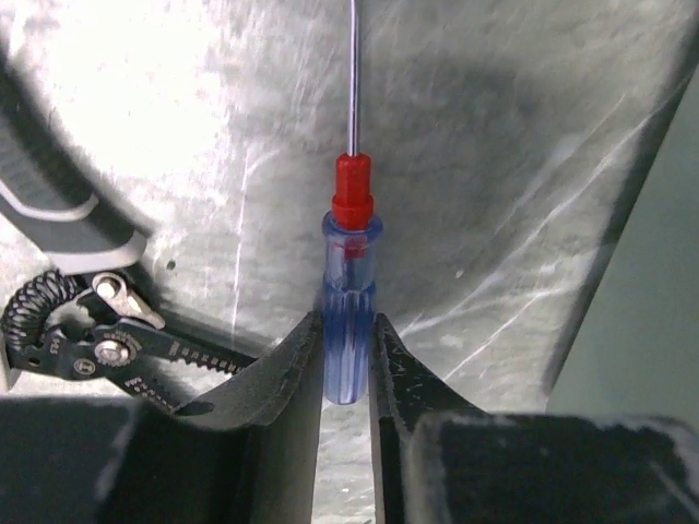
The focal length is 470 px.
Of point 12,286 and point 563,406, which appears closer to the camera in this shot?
point 12,286

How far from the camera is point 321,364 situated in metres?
0.139

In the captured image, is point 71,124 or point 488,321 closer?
point 71,124

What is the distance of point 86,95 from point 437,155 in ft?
0.274

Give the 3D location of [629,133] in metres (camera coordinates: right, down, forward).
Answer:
(0.075, -0.034, 0.123)

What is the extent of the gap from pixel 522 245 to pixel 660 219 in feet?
0.120

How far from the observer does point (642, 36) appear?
10.9cm

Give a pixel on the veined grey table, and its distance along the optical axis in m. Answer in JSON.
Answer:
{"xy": [178, 121], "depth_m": 0.112}

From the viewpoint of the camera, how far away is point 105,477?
32 mm

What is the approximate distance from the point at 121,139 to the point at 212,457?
0.302 feet

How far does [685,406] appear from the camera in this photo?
105 mm

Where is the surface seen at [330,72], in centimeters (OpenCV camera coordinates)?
(-0.4, -4.3, 10.8)

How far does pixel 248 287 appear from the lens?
0.142m

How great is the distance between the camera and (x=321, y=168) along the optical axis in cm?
12.2

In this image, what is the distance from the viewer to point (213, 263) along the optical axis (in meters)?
0.136

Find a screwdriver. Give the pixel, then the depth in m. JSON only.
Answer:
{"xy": [350, 262], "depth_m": 0.128}

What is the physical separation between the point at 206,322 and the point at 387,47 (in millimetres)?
95

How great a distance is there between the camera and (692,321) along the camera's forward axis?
104mm

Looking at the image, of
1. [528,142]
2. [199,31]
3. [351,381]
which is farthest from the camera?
[351,381]
